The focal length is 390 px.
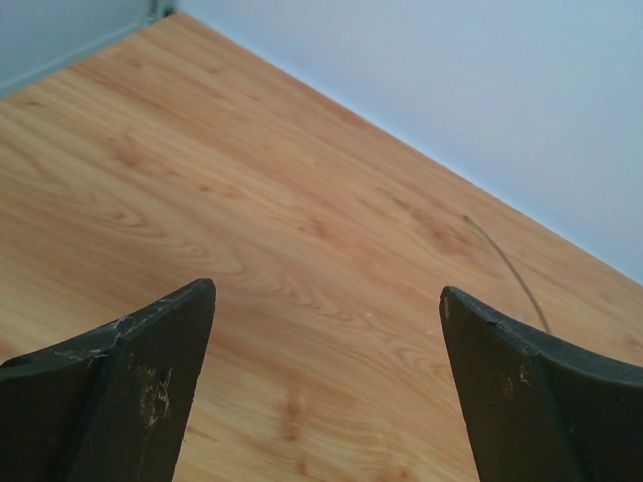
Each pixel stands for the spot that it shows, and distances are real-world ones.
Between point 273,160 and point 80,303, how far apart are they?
0.236 metres

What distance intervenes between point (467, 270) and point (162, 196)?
1.092ft

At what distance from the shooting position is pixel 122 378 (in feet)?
0.280

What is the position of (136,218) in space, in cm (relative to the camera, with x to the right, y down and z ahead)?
(-15.3, -2.1, 31.1)

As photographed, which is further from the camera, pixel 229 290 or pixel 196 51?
pixel 196 51

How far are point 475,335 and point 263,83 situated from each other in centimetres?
47.2

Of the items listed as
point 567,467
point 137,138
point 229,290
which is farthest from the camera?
point 137,138

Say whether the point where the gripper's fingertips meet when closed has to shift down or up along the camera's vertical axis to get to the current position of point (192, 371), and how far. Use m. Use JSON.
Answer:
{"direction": "down", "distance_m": 0.023}

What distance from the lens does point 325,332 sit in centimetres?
32.2

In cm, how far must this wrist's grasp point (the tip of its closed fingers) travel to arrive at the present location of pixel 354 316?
20.2

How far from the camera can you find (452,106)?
541 millimetres

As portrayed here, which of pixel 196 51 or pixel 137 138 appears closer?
pixel 137 138

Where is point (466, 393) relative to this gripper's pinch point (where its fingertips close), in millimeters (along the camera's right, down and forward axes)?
(44, 28, -28)

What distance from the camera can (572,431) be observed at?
0.226ft

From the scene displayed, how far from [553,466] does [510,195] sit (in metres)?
0.594

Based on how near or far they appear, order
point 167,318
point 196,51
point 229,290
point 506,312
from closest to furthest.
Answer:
point 167,318 < point 229,290 < point 506,312 < point 196,51

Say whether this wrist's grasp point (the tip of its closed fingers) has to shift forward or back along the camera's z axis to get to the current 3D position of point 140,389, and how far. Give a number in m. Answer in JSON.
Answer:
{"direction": "back", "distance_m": 0.056}

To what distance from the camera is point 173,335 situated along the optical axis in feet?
0.370

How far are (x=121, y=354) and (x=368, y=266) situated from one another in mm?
315

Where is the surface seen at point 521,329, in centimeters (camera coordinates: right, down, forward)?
(5.0, 2.2, 10.0)

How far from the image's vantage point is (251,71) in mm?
509

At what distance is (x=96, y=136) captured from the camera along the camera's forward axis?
0.343 meters

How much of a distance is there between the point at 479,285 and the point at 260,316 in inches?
10.40

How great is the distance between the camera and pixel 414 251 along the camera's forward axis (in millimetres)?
432

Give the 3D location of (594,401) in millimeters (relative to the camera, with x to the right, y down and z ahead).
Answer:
(43, 25, 63)

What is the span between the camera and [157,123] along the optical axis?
38.3 cm
